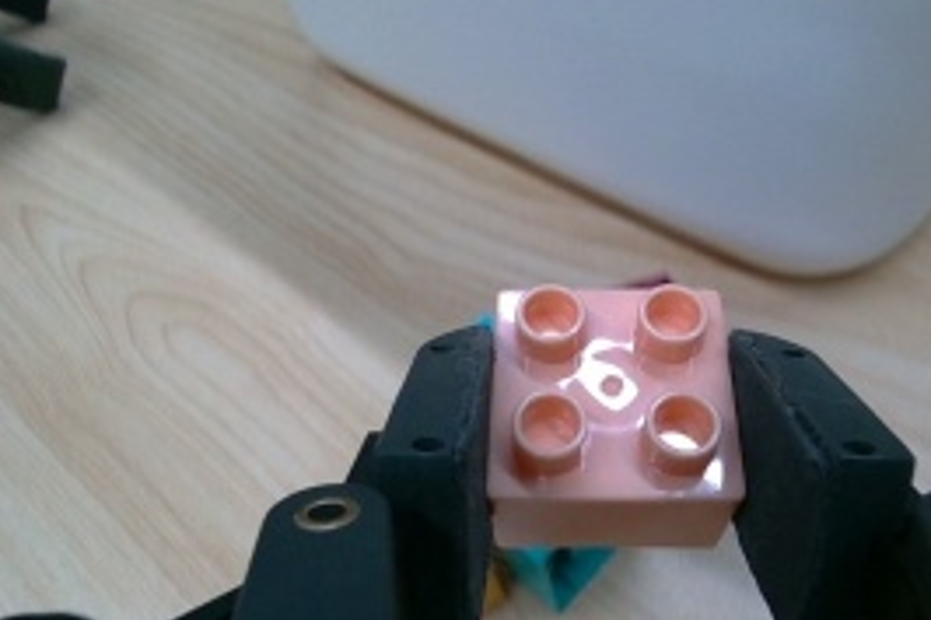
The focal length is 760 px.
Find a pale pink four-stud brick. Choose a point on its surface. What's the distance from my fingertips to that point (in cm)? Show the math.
Where the fingertips would meet: at (607, 411), depth ≈ 11.2 cm
Pale pink four-stud brick: at (614, 422), depth ≈ 10.0 cm
Ahead = object depth − fingertip depth = 10.0 − 11.2 = -1.2 cm
Right of the fingertips ≈ 0.0 cm
Down from the fingertips ≈ 0.1 cm
Total distance = √(ahead² + right² + down²) = √((-1.2)² + 0.0² + 0.1²) = 1.2 cm
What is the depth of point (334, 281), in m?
0.235
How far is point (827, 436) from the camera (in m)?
0.077
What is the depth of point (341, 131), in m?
0.279
